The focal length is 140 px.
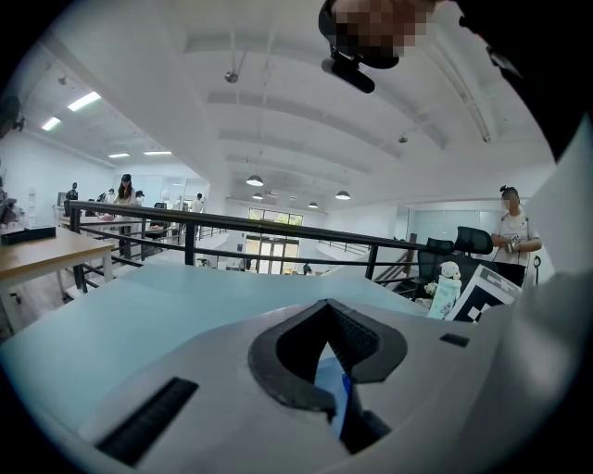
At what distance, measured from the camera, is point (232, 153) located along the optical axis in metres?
4.756

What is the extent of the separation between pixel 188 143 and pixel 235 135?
166.9 cm

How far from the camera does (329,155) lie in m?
4.538

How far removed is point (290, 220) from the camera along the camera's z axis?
7209 millimetres

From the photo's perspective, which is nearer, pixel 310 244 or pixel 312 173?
pixel 312 173

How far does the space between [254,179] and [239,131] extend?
1.647m

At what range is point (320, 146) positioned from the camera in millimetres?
4158

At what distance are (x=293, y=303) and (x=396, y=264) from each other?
1.303 metres

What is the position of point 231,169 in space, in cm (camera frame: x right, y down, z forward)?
(-294.6, -291.5, 592.1)

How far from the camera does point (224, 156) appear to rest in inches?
194.78

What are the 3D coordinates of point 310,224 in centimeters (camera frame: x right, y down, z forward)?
(94.3, -38.9, 757.5)

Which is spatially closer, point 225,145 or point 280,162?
point 225,145

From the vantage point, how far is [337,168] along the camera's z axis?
5161 millimetres

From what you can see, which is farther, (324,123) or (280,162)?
(280,162)

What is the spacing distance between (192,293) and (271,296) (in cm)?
28.2

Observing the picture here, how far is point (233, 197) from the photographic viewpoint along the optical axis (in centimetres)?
676.3

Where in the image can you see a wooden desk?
[36, 255]

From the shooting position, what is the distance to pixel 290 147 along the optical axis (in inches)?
166.97
